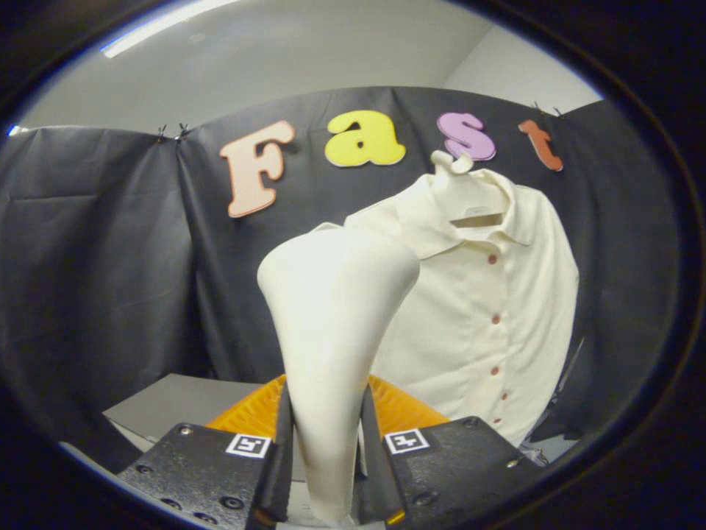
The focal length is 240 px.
In the depth comparison of the cream button-up shirt at (485, 309) and the cream garment steamer at (334, 331), the closer one is the cream garment steamer.
Relative to the camera, the surface at (249, 241) sits at a depth of 26.1 inches.
The straight-line distance between the cream garment steamer at (334, 331) and the cream button-up shirt at (485, 309) is 10.1 inches.
Of the two, the surface at (303, 140) and the surface at (287, 407), the one nearest the camera is the surface at (287, 407).
Of the two, the surface at (166, 316) and the surface at (440, 427), the farther is the surface at (166, 316).
The surface at (403, 221) has a depth from the camera of 12.3 inches.
Seen from the camera, the surface at (176, 353) lies at a depth of 21.1 inches.
The surface at (249, 241) and the surface at (303, 140) sit about 15.4 inches from each other.
